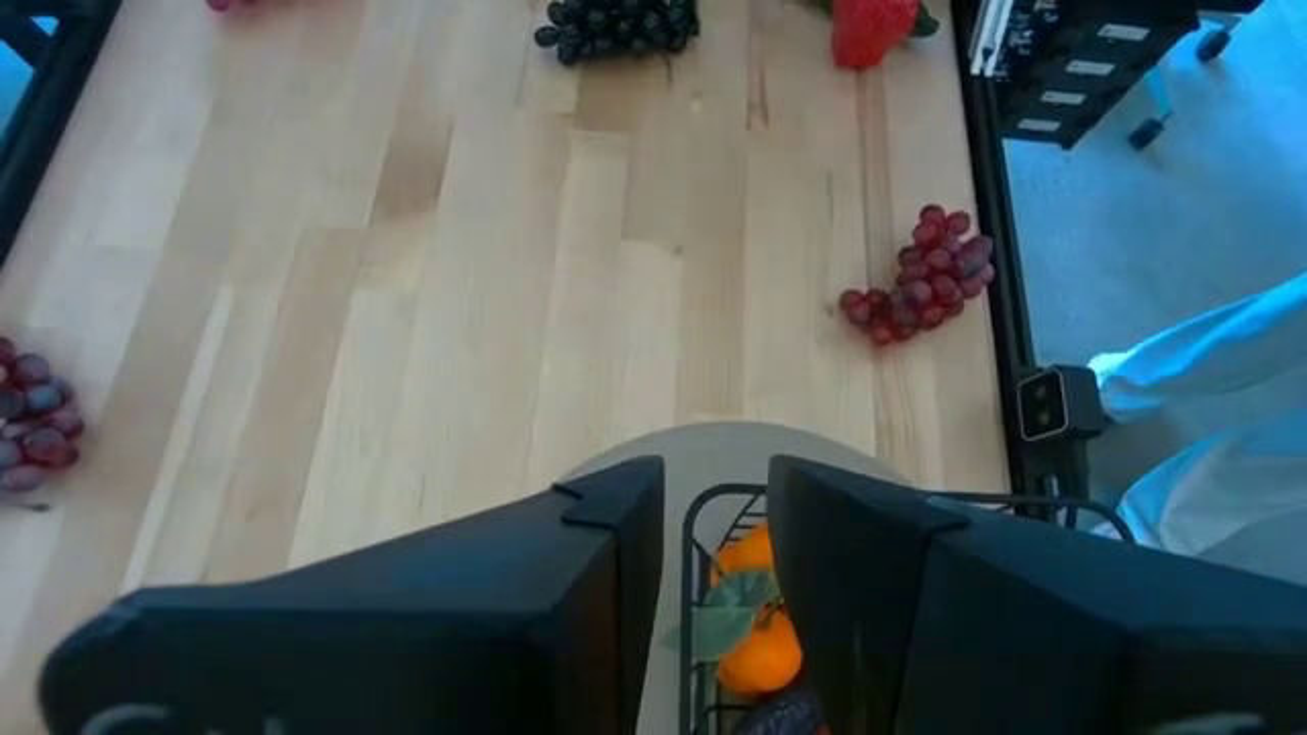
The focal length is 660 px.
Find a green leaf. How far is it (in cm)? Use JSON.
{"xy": [723, 623], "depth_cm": 32.4}
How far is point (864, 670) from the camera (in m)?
0.076
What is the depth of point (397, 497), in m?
0.428
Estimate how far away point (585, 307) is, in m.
0.487
